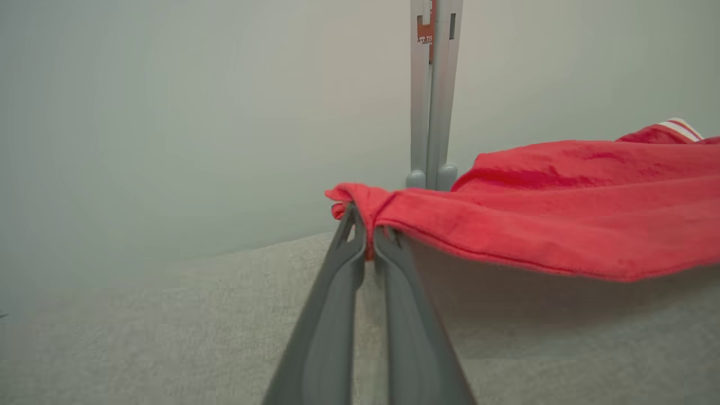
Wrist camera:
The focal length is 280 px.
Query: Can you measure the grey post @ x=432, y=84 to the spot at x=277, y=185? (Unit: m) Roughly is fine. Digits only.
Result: 0.32
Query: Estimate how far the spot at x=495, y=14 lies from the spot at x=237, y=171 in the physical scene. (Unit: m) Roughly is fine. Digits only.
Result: 0.48
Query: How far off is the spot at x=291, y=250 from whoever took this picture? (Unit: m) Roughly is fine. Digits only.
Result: 0.23
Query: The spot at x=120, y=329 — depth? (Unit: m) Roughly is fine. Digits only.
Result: 0.18
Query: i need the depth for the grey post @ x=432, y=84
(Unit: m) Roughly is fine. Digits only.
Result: 0.45
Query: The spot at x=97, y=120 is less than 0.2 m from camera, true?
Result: No
